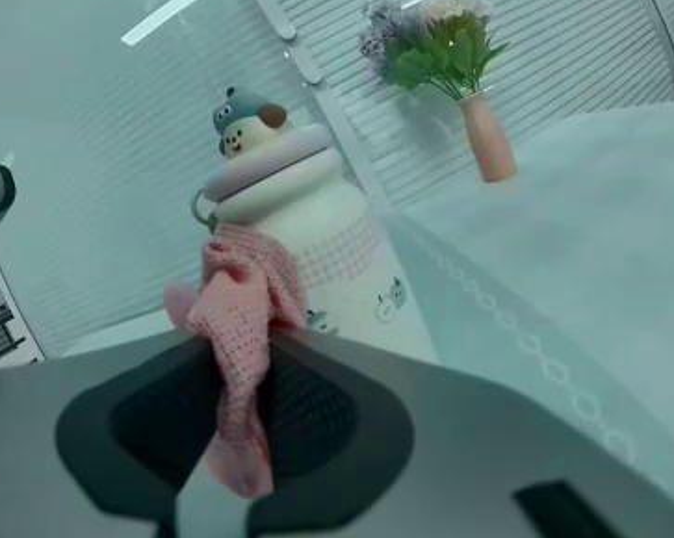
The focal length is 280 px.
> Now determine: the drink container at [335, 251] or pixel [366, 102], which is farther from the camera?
Pixel [366, 102]
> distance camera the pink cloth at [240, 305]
9.7 cm
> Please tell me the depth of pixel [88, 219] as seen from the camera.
49.0 cm
